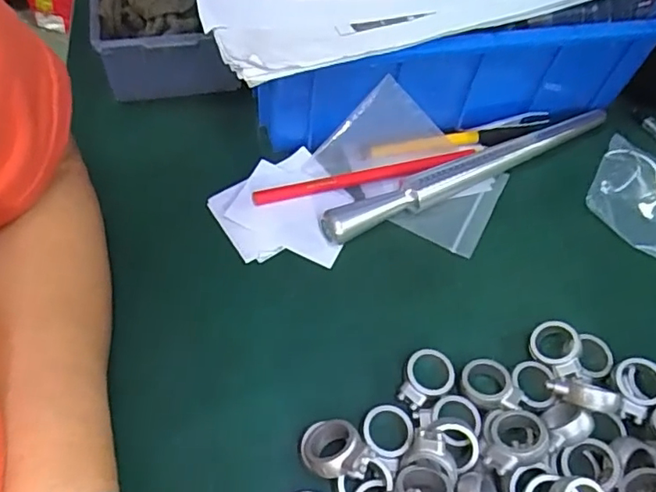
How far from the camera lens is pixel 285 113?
1.378 feet

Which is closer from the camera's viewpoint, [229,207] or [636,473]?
[636,473]

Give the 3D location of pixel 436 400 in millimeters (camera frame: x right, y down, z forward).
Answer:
(57, 80, 283)

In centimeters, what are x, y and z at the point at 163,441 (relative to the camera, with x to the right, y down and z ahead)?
(-8.2, 9.7, 27.0)

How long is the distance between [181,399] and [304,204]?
0.14m

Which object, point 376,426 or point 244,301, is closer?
point 376,426

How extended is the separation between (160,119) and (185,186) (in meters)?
0.07

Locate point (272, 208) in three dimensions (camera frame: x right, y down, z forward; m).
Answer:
(-0.035, -0.024, 0.345)

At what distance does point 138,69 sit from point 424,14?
19.2cm

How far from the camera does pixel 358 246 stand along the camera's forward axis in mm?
338

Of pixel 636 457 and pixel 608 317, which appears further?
pixel 608 317

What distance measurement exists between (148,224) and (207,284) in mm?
55

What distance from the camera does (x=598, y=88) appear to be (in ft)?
1.27

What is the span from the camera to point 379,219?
13.48 inches

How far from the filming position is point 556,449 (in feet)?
0.86

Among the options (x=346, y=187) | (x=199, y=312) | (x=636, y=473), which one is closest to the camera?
(x=636, y=473)

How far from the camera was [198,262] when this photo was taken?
329 mm

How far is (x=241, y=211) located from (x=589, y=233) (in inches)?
8.97

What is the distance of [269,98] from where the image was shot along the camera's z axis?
0.40 meters

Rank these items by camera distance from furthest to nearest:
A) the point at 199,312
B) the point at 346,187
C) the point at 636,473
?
the point at 346,187 → the point at 199,312 → the point at 636,473

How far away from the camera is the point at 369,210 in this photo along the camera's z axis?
336 millimetres

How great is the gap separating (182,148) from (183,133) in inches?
0.60

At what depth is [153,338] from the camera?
0.990 feet
